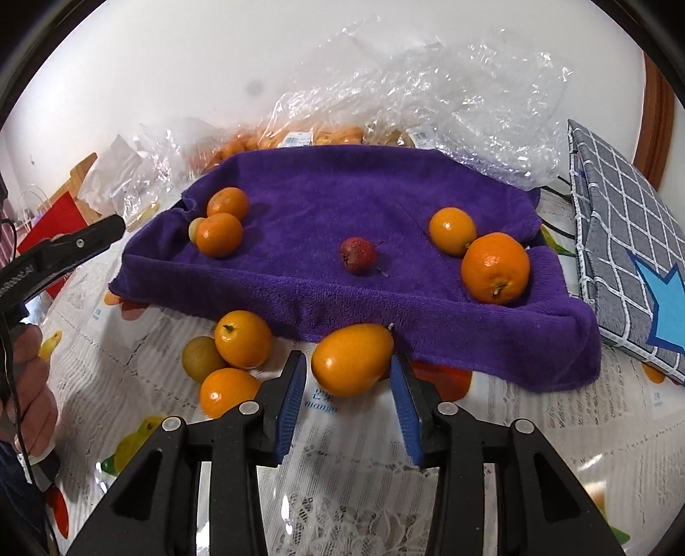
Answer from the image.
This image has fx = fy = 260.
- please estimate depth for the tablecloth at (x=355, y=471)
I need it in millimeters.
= 100
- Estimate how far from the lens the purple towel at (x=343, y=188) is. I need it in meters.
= 0.255
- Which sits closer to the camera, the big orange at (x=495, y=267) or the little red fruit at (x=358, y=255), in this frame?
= big orange
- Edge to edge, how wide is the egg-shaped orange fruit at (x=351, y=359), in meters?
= 0.038
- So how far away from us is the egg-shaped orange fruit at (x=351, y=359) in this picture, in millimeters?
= 109
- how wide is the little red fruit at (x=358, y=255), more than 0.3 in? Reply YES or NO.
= YES
